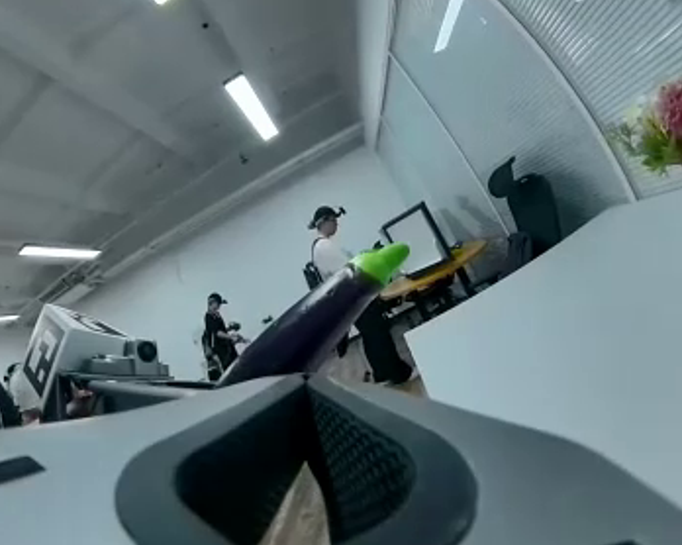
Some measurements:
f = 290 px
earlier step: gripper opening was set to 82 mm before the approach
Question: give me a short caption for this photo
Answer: gripper view of a busy indoor workspace

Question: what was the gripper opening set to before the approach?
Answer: it was set to 82 mm.

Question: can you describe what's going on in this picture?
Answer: a gripper is in the foreground with a dark purple eggplant with a bright green end just beyond it. behind that, people in dark caps are standing around a large white room, one of them near a round yellowish table. there are also some pink flowers at the right edge and long lights on the ceiling.

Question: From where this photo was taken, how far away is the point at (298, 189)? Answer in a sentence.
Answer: It's about 4.60m away.

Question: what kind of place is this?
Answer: it's a big indoor room with white walls, ribbed translucent panels and strip lights, like an office or lab.

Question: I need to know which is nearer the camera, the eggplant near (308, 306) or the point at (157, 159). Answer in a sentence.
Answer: The eggplant near (308, 306) is closer to the camera.

